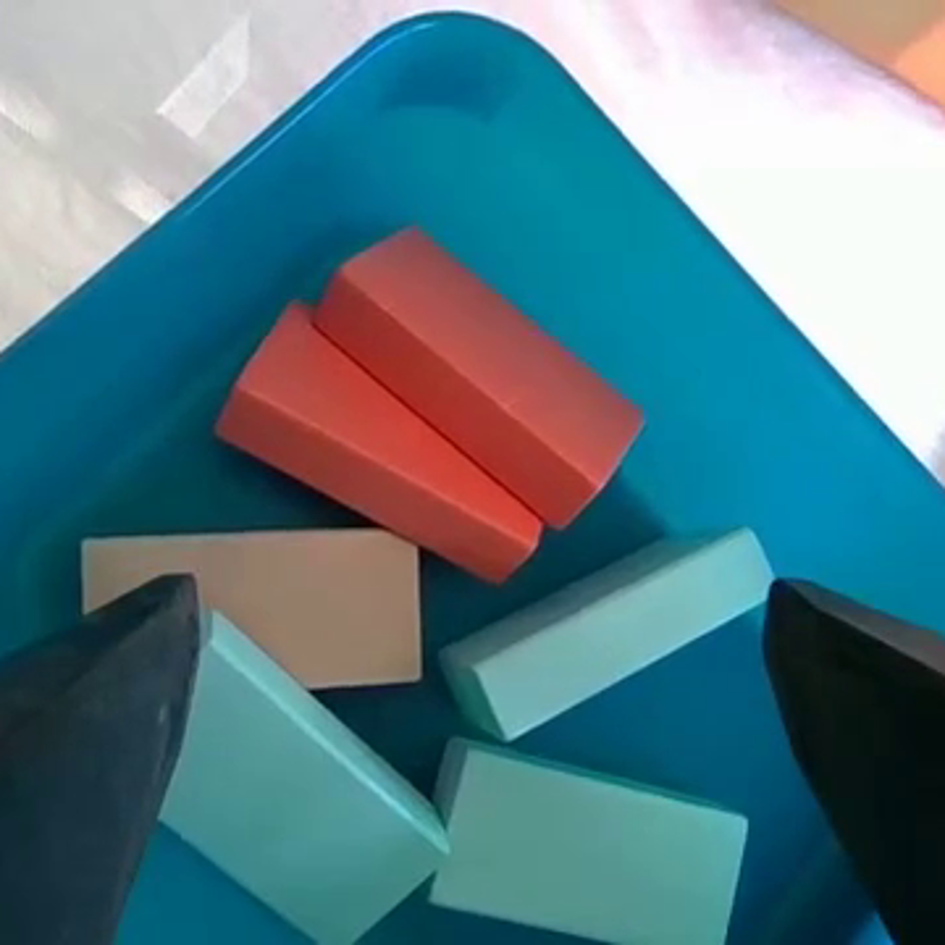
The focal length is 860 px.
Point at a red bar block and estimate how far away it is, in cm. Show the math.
Position in the image: (311, 418)
Edges: (249, 360), (495, 581)
Size in the image = sqrt((495 - 249)^2 + (581 - 360)^2) = 331 px
Physical size: about 5.9 cm
Distance from the camera = focal length * physical size / size in the image = 860 * 5.9 / 331 = 15.3 cm
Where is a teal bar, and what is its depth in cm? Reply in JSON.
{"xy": [597, 857], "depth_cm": 16.2}
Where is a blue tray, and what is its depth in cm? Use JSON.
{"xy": [450, 140], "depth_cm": 13.9}
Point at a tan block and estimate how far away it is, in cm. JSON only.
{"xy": [316, 589], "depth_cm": 15.5}
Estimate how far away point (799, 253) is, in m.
0.21
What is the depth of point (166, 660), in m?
0.09
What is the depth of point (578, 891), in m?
0.16
